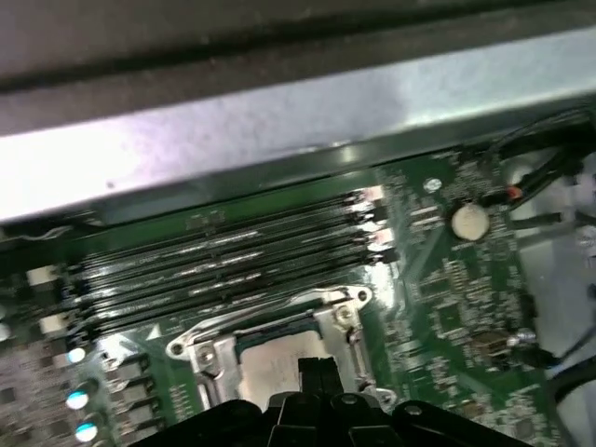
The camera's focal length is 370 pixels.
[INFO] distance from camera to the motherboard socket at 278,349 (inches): 7
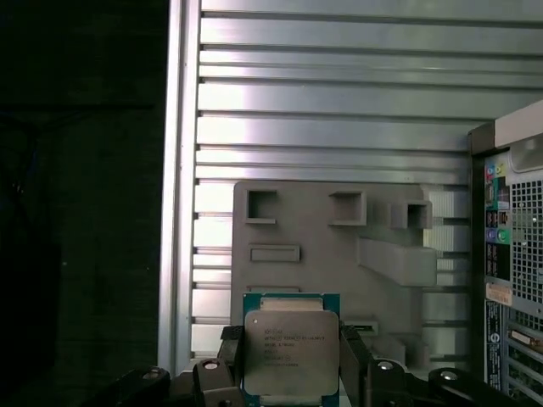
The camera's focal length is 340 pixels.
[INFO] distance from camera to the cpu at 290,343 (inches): 6
